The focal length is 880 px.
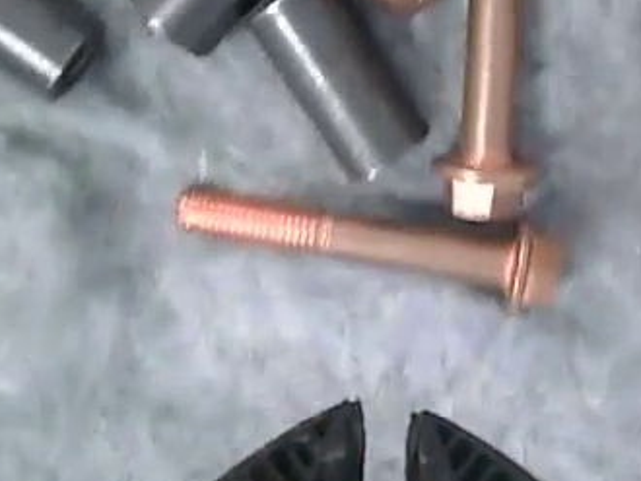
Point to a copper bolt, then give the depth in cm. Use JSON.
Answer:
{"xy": [368, 239], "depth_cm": 17.6}

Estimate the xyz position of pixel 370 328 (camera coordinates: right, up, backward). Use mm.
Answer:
(11, -19, -191)

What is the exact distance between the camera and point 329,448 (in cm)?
11.4

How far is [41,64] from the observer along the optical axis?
0.560 feet

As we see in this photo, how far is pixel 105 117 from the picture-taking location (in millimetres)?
185

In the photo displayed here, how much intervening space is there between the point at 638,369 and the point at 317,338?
0.071 meters

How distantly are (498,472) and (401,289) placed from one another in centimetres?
7.9

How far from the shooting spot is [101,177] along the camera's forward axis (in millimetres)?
189

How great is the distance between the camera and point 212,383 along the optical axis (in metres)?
0.201

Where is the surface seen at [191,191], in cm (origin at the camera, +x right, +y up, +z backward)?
(-2.6, 1.0, -18.3)

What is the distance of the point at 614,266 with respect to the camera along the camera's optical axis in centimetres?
17.9

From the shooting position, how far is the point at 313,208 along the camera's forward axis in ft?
0.590

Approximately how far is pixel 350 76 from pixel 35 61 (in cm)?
5.7

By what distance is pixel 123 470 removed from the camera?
0.212 metres

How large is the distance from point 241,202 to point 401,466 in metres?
0.072
